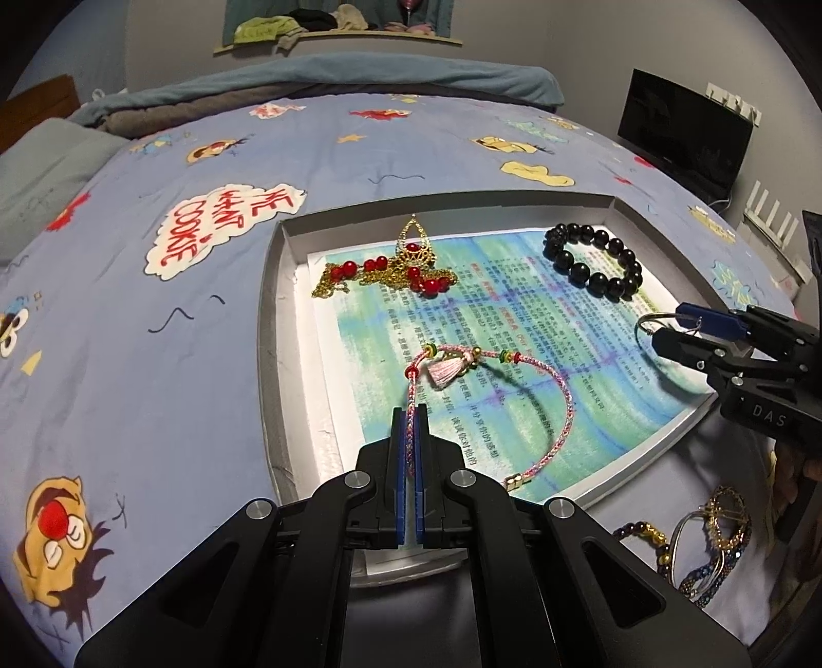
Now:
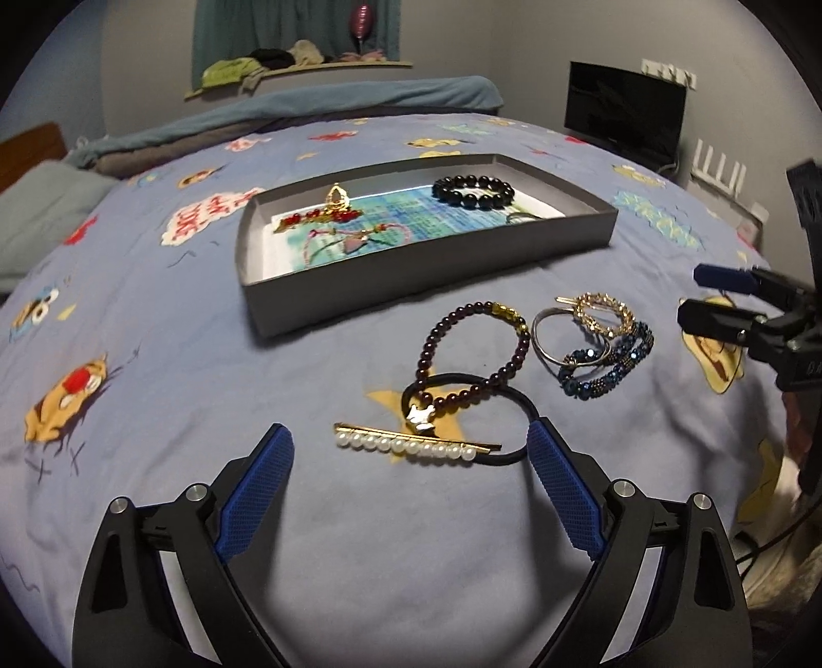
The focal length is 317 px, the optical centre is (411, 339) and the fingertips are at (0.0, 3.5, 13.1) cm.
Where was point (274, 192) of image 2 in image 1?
[316, 218]
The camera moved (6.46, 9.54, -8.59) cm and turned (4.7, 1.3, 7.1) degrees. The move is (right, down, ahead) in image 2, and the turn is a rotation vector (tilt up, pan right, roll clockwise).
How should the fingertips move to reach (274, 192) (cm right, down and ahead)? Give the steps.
Same point in image 1: (316, 218)
Lens distortion: too large to triangulate
Depth by eye ≈ 27.3 cm
Right of the camera ≈ -13.7 cm
Down from the camera ≈ -14.8 cm
From the fingertips = (right, down, depth) - fingertips = (-13.7, -14.8, 27.3) - (0.0, 3.5, 13.1) = (-13.7, -18.3, 14.2) cm
Between the fingers? no
